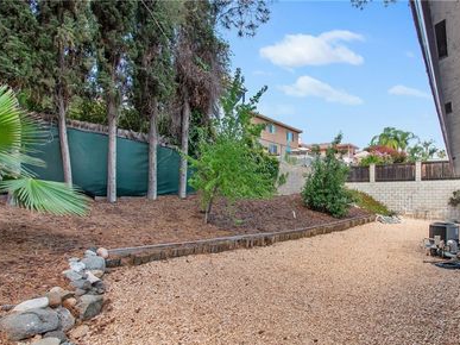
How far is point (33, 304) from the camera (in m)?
2.662
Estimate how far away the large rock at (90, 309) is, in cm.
296.5
